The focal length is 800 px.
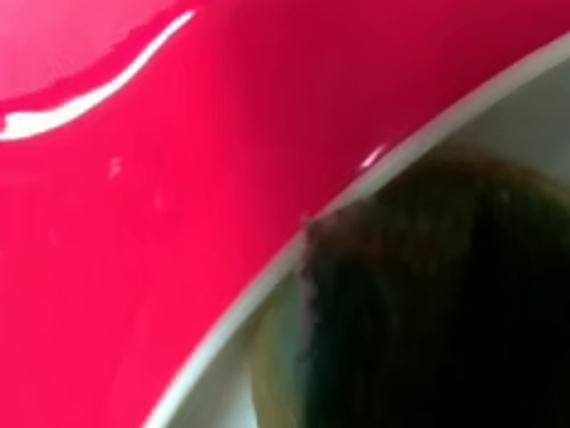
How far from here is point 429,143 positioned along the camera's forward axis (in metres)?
0.084

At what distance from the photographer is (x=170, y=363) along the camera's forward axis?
0.091 metres

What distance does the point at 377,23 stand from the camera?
8.1 cm

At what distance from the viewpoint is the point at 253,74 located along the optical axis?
0.082m

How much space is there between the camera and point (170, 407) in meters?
0.091

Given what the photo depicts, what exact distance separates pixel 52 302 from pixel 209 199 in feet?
0.065

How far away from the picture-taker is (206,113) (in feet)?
0.271

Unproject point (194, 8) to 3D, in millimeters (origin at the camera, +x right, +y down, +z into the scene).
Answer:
(-8, -20, 79)

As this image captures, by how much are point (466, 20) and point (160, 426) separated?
5.6cm

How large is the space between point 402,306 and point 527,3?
0.112 ft

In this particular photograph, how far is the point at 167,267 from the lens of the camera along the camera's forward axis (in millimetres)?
87

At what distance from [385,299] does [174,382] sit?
2.9 cm

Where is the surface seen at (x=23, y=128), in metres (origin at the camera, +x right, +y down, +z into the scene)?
(-0.025, -0.008, 0.082)

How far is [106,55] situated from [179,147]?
0.44 inches

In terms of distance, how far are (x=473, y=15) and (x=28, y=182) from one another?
48 millimetres

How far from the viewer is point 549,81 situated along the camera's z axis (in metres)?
0.083

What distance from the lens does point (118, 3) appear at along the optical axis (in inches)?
3.11

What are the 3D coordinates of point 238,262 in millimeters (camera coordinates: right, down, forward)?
(-5, 5, 88)
